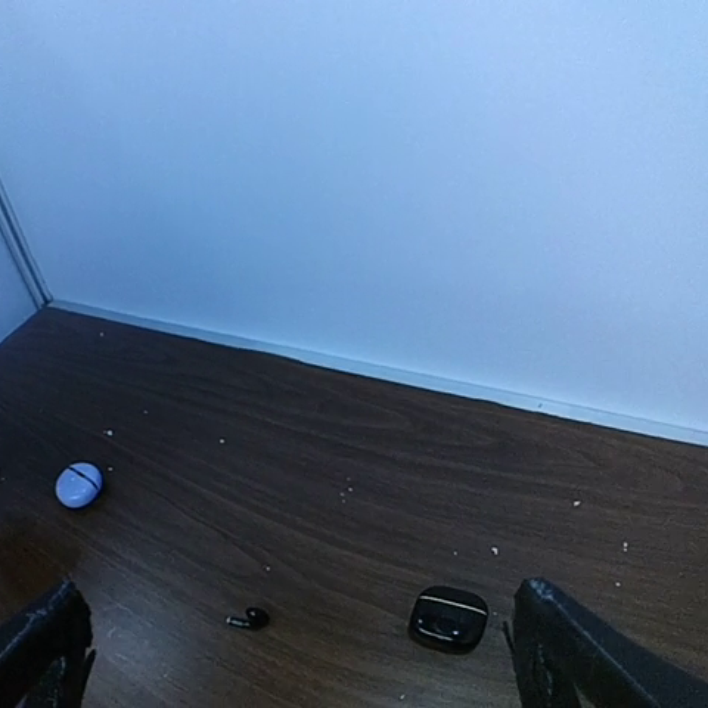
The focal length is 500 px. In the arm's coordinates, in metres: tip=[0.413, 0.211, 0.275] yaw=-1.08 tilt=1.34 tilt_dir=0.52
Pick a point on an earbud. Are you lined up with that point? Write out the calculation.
Earbud: at (258, 618)
Going straight down, the gripper lands: below the image
Offset right in the image: about -0.074 m
Offset up in the image: about 0.108 m
Image right, in the arm's axes = (cos(yaw), sin(yaw)) = (cos(-1.08), sin(-1.08)) = (0.471, -0.882)
Image up, in the arm's axes = (-sin(yaw), cos(yaw)) = (0.882, 0.471)
Move = offset right * image right + offset up * image up = -0.074 * (0.471, -0.882) + 0.108 * (0.882, 0.471) = (0.060, 0.116) m
Target = tip + move = (0.413, 0.211) + (0.060, 0.116) = (0.473, 0.327) m
Length of the move = sqrt(0.060^2 + 0.116^2) = 0.131 m
Lined up (within 0.02 m)? 0.131 >= 0.02, so no
